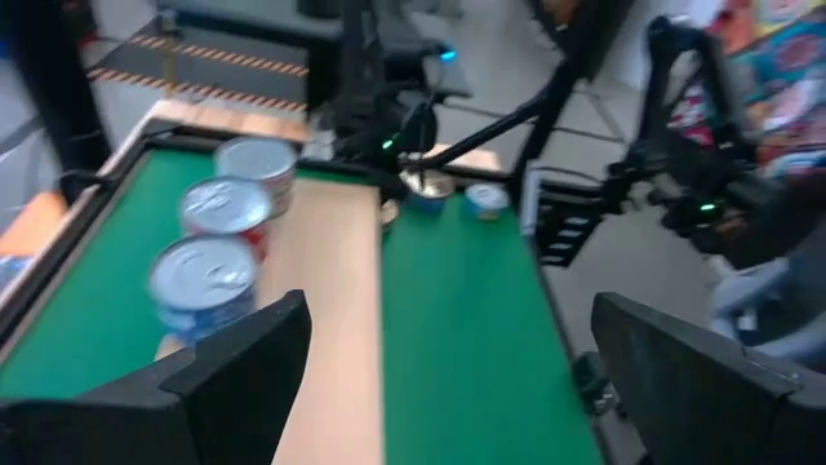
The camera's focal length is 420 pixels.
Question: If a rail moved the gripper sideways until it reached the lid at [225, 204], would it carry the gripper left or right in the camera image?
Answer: Left

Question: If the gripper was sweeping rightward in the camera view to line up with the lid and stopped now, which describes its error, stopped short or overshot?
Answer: Overshot

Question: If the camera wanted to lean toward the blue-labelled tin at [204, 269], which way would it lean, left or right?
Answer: Left

